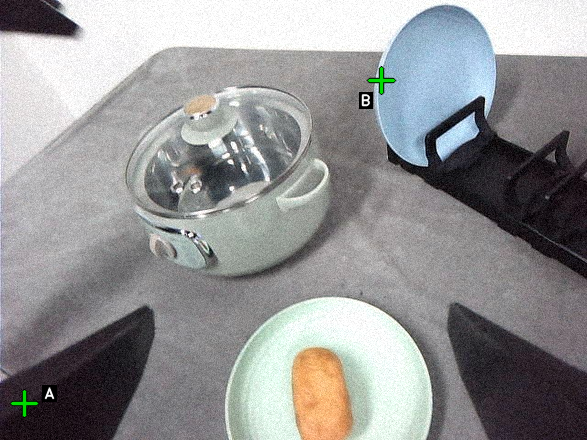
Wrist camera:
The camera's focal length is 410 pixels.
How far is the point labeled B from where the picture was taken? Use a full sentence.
The point labeled B is at a depth of 50.1 centimetres.
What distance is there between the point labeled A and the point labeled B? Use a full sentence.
The 3D distance between the point labeled A and the point labeled B comes to 49.4 centimetres.
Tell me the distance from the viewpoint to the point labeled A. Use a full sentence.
The depth of the point labeled A is 7.3 centimetres.
